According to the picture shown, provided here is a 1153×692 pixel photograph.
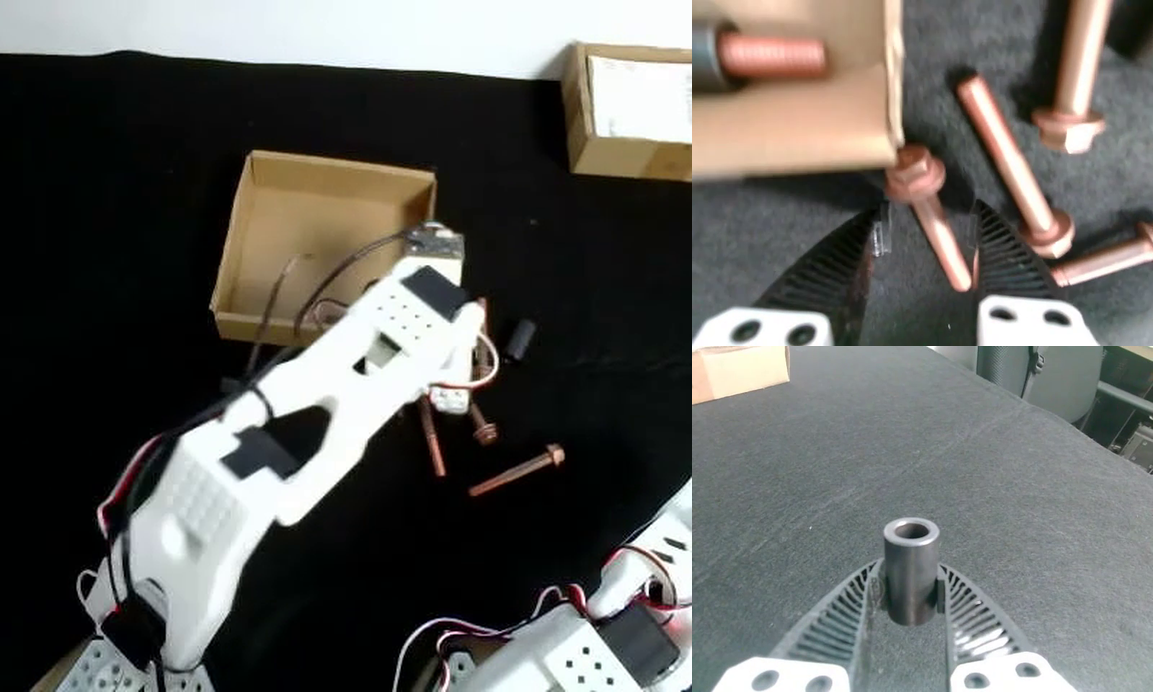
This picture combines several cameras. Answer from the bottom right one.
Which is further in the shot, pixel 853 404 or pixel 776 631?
pixel 853 404

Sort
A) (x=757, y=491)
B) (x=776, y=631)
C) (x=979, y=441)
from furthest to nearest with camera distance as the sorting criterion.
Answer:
(x=979, y=441)
(x=757, y=491)
(x=776, y=631)

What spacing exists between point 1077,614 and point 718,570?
249 millimetres

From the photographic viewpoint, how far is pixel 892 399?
40.6 cm

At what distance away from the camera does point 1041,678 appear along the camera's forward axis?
7.4 cm

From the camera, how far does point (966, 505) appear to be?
29.9cm

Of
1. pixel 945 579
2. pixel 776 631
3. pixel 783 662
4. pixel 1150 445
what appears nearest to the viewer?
pixel 783 662

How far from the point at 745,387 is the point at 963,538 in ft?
0.952

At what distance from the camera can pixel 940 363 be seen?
50.2cm

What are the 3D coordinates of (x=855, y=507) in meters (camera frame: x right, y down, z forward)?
(-0.052, -0.006, 0.273)

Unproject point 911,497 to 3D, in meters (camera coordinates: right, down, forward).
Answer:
(-0.006, -0.015, 0.293)

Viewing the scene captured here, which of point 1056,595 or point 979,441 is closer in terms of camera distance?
point 1056,595

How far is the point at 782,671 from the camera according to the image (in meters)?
0.074

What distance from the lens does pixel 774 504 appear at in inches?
10.20

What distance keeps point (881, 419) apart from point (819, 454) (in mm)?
92

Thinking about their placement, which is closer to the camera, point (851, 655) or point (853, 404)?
point (851, 655)

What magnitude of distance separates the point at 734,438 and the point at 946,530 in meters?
0.213

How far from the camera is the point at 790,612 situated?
0.203 metres

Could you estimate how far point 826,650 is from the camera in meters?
0.085

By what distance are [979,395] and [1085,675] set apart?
0.360 metres

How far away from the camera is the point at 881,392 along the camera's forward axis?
1.352 ft

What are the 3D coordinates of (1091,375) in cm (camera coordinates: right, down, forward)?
(39.8, -31.8, 75.5)

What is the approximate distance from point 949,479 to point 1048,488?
0.341 feet
